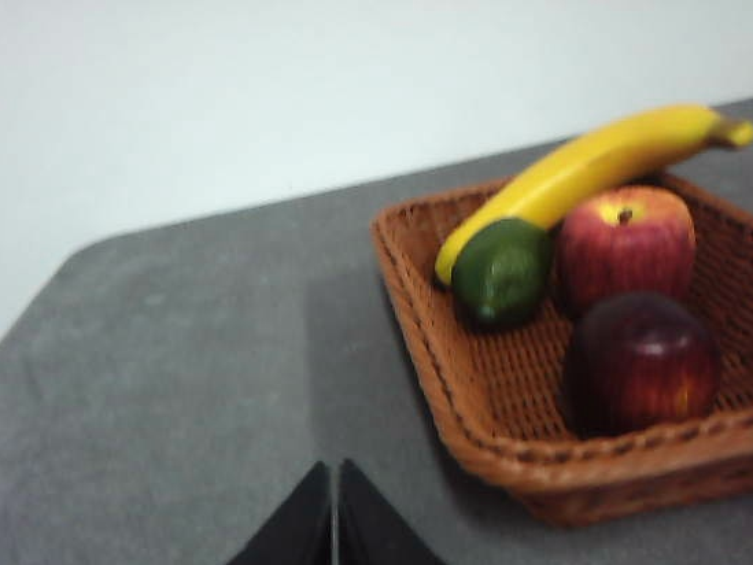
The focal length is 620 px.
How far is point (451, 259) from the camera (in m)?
0.404
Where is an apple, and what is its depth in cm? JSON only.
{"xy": [624, 240], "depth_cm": 31.5}
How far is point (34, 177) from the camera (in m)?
0.677
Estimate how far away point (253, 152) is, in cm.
68.9
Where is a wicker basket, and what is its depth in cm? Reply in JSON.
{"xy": [487, 384], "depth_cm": 33.6}
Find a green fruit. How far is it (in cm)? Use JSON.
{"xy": [504, 266], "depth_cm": 34.9}
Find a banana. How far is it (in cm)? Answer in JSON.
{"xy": [631, 147], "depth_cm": 38.5}
